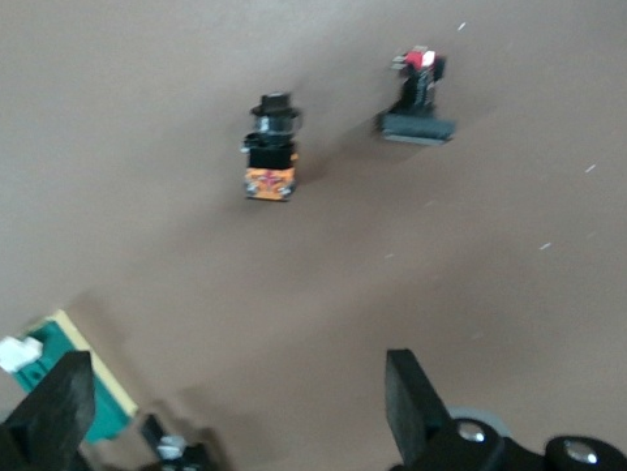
- the load switch at (60, 337) distance from lens: 433mm
- sideways offset of the load switch at (60, 337) from fingertips: Left: 168mm
